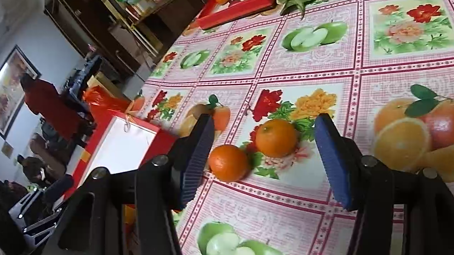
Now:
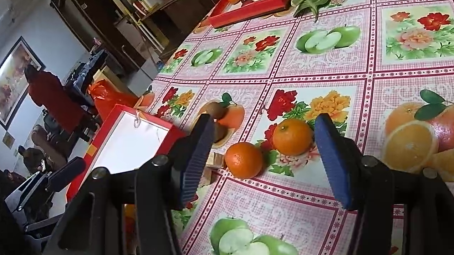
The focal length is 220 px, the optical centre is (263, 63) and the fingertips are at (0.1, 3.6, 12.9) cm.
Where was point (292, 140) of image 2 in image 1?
[275, 141]
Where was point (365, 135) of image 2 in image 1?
[352, 134]
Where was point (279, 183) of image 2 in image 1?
[264, 186]
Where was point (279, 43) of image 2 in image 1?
[265, 43]
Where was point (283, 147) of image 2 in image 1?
[266, 148]
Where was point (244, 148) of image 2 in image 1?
[228, 151]
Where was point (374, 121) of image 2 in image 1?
[362, 119]
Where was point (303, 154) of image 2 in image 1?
[288, 155]
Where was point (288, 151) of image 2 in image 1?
[272, 152]
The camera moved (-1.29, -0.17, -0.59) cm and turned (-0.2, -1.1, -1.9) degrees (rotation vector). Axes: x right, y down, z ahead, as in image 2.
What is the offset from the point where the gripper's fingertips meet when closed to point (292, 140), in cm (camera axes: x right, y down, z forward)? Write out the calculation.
In image 1: (275, 141)
Lens distortion: too large to triangulate
Depth ≈ 16.8 cm
Right of the camera ≈ 2.4 cm
Down from the camera ≈ 6.2 cm
From the fingertips = (right, down, depth) - fingertips = (2.4, 6.2, 16.8) - (0.1, 3.6, 12.9) = (2.3, 2.6, 3.9) cm
Between the fingers? no
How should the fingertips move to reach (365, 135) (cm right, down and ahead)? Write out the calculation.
In image 1: (352, 134)
Lens distortion: too large to triangulate
Depth ≈ 16.0 cm
Right of the camera ≈ 8.4 cm
Down from the camera ≈ 5.9 cm
From the fingertips = (right, down, depth) - fingertips = (8.4, 5.9, 16.0) - (0.1, 3.6, 12.9) = (8.3, 2.3, 3.1) cm
Between the fingers? no
